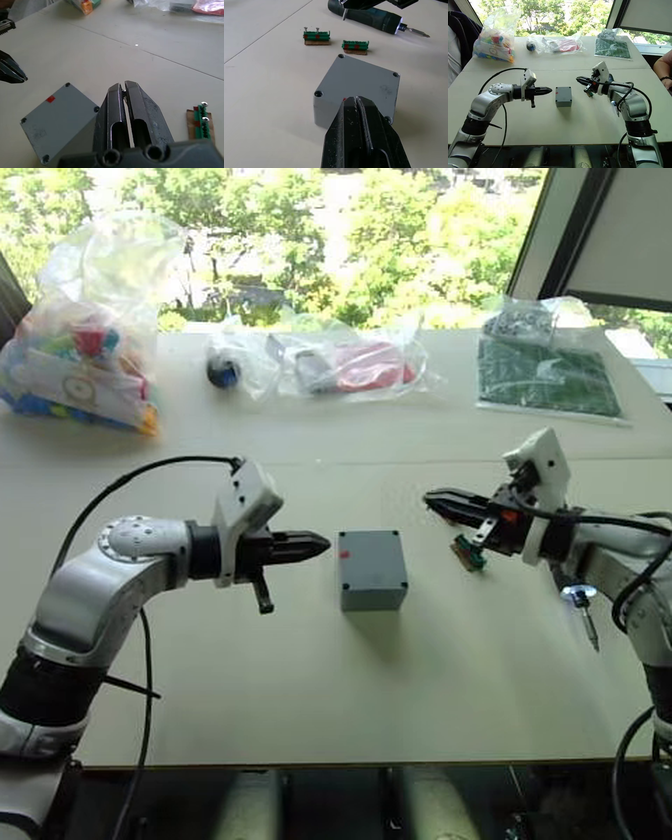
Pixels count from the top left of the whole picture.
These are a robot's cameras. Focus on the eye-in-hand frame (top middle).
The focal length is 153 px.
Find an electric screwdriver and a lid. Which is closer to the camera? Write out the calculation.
Electric screwdriver: pixel (371, 17), depth ~ 30.9 cm
Lid: pixel (365, 80), depth ~ 16.0 cm
Depths: 16.0 < 30.9
Closer: lid
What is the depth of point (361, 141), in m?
0.062
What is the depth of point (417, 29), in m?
0.344
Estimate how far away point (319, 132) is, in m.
0.176
